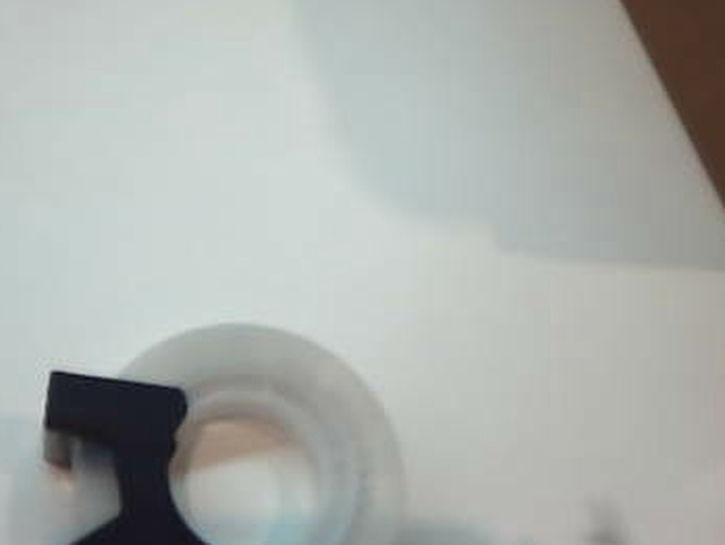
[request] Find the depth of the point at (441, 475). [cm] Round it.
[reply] 16 cm
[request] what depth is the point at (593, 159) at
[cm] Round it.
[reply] 21 cm
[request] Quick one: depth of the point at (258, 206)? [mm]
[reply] 184 mm
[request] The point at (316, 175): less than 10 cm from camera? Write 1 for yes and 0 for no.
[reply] 0
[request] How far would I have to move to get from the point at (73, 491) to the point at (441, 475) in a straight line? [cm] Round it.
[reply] 6 cm
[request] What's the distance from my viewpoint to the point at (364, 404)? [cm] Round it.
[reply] 16 cm
